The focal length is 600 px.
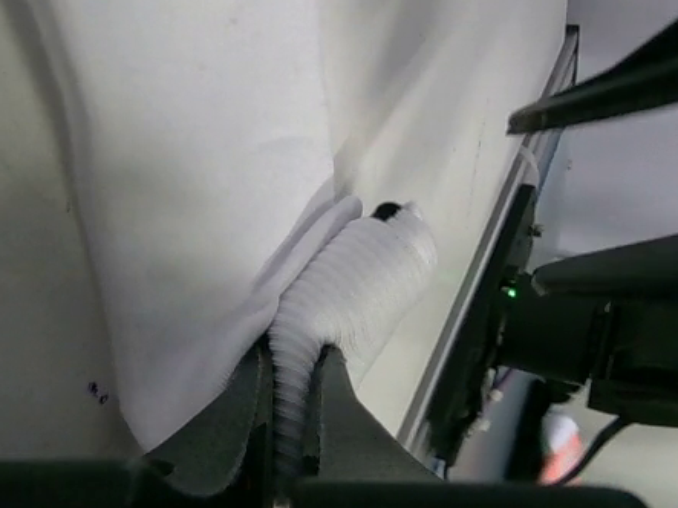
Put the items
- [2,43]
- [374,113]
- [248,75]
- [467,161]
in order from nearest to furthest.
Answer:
1. [2,43]
2. [248,75]
3. [374,113]
4. [467,161]

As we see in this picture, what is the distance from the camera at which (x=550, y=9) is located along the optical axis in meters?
0.424

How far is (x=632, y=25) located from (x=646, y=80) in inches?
17.84

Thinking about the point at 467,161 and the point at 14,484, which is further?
the point at 467,161

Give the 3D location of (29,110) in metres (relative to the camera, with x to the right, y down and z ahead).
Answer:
(-0.046, -0.021, 0.088)

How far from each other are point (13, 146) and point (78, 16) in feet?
0.073

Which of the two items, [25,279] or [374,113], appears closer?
[25,279]

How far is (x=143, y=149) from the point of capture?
0.108 m

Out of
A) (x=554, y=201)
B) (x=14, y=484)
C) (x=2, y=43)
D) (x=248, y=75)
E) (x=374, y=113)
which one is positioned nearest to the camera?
(x=14, y=484)

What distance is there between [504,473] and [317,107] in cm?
64.4

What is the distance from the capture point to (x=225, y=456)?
7.8 cm

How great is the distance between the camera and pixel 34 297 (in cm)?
9.4

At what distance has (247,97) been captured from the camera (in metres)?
0.132

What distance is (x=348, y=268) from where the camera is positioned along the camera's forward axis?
0.151 metres

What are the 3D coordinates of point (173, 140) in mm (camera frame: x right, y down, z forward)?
(-32, -22, 114)

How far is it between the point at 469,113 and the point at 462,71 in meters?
0.028

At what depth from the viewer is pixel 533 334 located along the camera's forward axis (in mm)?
366

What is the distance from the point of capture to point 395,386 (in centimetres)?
26.9

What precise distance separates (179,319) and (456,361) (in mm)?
243

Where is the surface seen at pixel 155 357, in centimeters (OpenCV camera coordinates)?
(-3.7, 2.1, 11.8)

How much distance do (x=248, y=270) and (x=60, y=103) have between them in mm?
59

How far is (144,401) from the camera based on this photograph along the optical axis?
117mm

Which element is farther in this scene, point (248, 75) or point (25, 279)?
point (248, 75)
